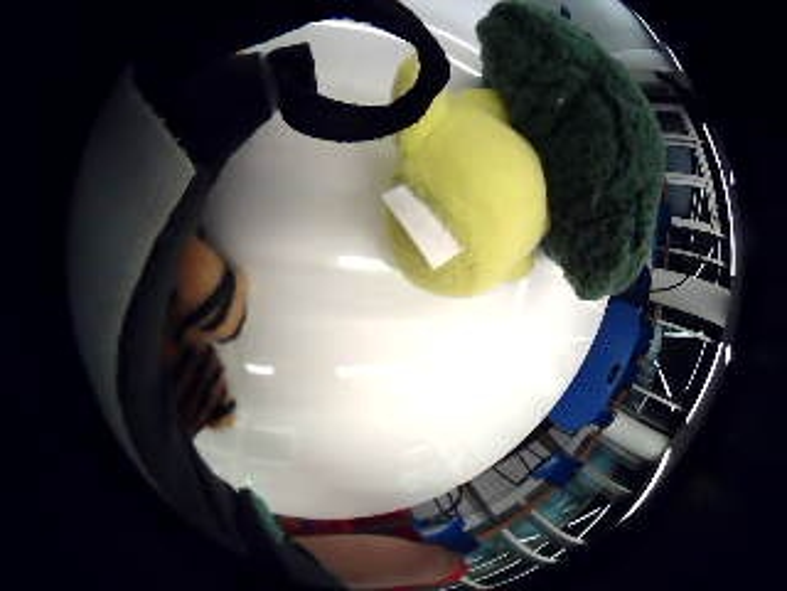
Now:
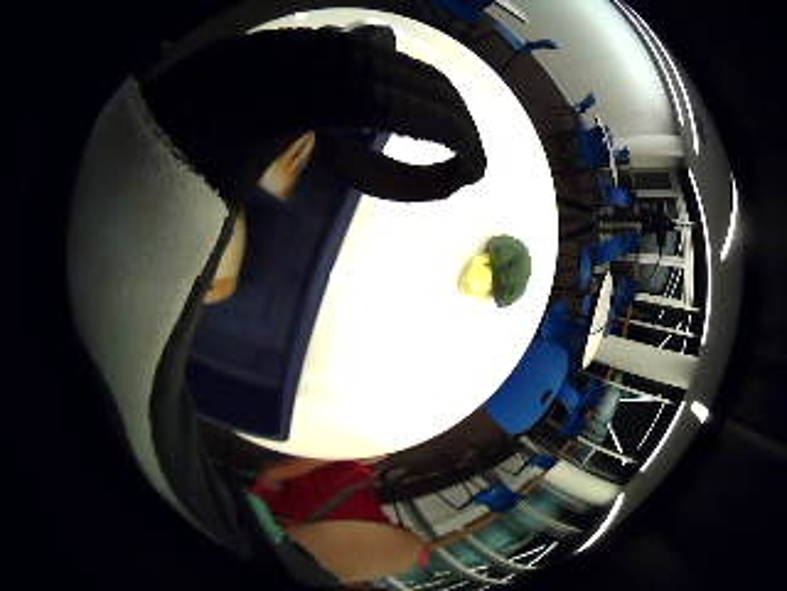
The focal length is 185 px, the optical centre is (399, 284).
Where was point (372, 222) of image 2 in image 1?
out of view
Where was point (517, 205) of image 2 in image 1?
out of view
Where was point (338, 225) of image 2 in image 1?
moved
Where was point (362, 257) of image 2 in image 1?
out of view
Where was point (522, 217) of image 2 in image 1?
out of view
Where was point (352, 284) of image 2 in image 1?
out of view
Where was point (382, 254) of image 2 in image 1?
out of view
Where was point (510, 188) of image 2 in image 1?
out of view
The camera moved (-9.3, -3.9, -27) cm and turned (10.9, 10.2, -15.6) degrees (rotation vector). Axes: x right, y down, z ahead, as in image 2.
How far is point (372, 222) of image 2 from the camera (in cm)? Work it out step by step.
Same point in image 1: out of view, so can't triangulate
Estimated depth ~ 25.6 cm
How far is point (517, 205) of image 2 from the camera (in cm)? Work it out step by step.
Same point in image 1: out of view, so can't triangulate
Estimated depth ~ 37.6 cm
